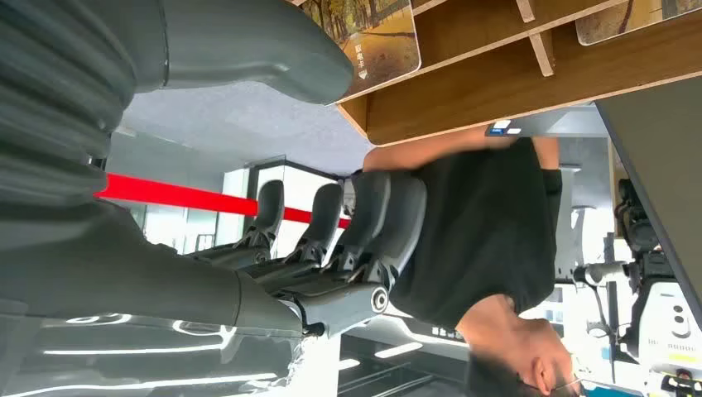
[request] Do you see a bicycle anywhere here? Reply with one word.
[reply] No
[request] How long would a straight line from the card at [368, 37] to the point at [384, 20] be? Use centimetres. Number only.
[reply] 0.9
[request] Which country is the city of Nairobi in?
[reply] Nairobi is in Kenya.
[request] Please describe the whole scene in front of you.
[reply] The view appears upside down, in a bright indoor space with a person in a black T-shirt near wooden furniture that has printed pictures on it. Dark grey gripper parts fill the left side, with a bright red strip behind them. On the right are a large grey panel and some white and black equipment.
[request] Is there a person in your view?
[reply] Yes, there is.
